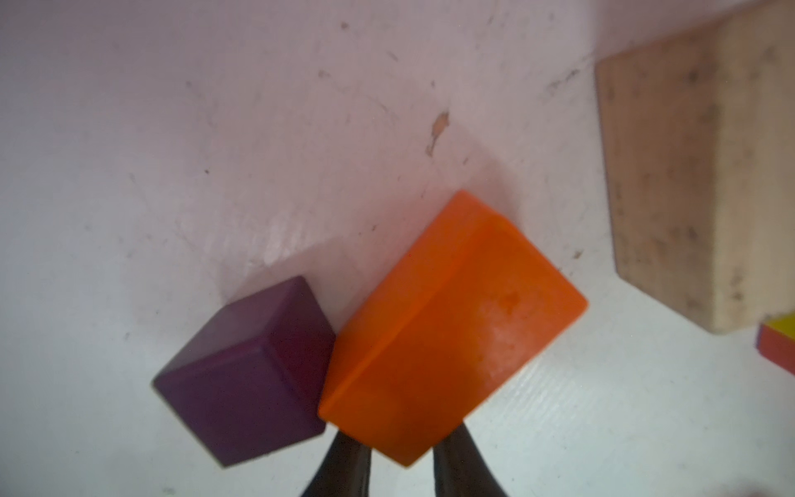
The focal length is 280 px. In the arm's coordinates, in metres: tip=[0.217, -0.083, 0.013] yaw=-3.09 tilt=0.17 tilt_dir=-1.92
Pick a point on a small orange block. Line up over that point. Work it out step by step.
Small orange block: at (451, 342)
Where the gripper would land: (398, 401)
Gap right in the image ≈ 0.010 m
Gap up in the image ≈ 0.039 m
Image right, in the arm's axes = (cos(yaw), sin(yaw)) = (cos(-3.09), sin(-3.09)) = (-0.999, -0.052)
Image up, in the arm's axes = (-sin(yaw), cos(yaw)) = (0.052, -0.999)
Move = gap right · image right + gap up · image up = 0.010 · (-0.999, -0.052) + 0.039 · (0.052, -0.999) = (-0.008, -0.039) m
Target = tip + move = (0.217, -0.083) + (-0.008, -0.039) = (0.209, -0.122) m
Distance to move = √((-0.008)² + (-0.039)²) = 0.040 m
Lined up to begin with (within 0.02 m)? 0.040 ≥ 0.02, so no
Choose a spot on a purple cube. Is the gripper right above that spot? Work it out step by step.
Purple cube: at (241, 382)
Where the gripper would land: (398, 401)
Gap right in the image ≈ -0.036 m
Gap up in the image ≈ 0.032 m
Image right, in the arm's axes = (cos(yaw), sin(yaw)) = (cos(-3.09), sin(-3.09)) = (-0.999, -0.052)
Image up, in the arm's axes = (-sin(yaw), cos(yaw)) = (0.052, -0.999)
Move = gap right · image right + gap up · image up = -0.036 · (-0.999, -0.052) + 0.032 · (0.052, -0.999) = (0.038, -0.030) m
Target = tip + move = (0.217, -0.083) + (0.038, -0.030) = (0.255, -0.113) m
Distance to move = √(0.038² + (-0.030)²) = 0.048 m
Lined up (within 0.02 m)? 0.048 ≥ 0.02, so no
